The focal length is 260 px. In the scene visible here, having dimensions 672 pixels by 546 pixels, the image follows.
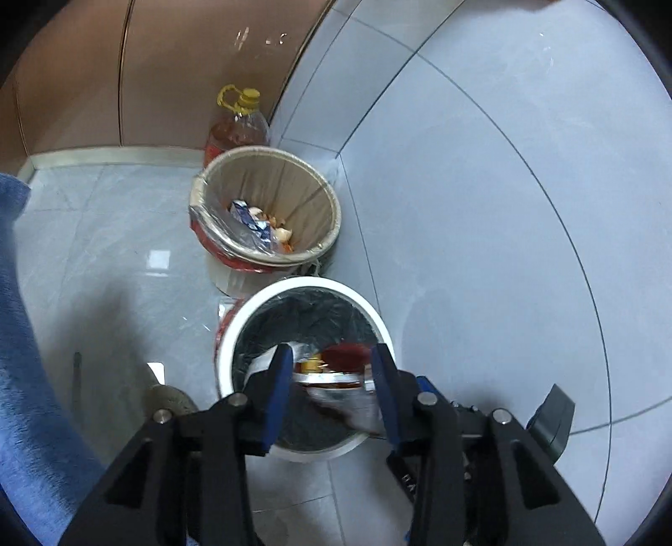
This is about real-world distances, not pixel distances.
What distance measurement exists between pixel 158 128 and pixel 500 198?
0.80 meters

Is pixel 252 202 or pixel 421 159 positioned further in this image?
pixel 252 202

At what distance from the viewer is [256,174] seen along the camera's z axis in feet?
1.70

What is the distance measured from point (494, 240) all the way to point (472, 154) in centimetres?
11.2

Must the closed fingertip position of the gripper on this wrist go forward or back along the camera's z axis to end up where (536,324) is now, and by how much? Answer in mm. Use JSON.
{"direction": "forward", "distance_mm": 60}

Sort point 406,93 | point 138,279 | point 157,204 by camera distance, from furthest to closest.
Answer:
point 157,204 → point 138,279 → point 406,93

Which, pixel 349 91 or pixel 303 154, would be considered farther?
pixel 303 154

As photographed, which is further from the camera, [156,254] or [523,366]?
[156,254]

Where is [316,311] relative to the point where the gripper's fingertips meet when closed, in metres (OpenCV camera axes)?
(-0.026, 0.011, 0.276)

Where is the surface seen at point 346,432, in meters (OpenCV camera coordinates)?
(0.019, 0.213, 0.322)

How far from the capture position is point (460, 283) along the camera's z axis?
11.08 inches

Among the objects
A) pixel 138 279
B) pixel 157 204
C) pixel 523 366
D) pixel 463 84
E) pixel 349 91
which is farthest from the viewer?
pixel 157 204

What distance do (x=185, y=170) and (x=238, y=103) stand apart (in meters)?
0.34

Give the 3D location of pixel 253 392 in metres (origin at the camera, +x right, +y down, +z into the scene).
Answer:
(-0.029, 0.040, 0.085)

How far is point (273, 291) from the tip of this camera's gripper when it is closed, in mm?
199

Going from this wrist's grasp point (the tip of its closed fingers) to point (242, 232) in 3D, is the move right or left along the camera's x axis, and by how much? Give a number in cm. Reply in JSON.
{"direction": "left", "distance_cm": 14.3}

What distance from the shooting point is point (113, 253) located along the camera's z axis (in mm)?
481

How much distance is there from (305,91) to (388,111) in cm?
16.1

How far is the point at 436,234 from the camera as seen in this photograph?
12.49 inches

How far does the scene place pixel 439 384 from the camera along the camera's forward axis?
11.81 inches

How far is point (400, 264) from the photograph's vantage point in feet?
1.24

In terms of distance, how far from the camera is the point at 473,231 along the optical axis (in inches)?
10.36

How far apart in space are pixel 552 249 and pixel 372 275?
298 millimetres

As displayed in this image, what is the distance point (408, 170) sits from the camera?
0.36 meters

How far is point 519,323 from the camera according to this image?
0.685 feet

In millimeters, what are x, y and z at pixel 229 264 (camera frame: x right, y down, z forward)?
(-163, -28, 386)

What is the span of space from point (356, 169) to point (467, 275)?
12.87 inches
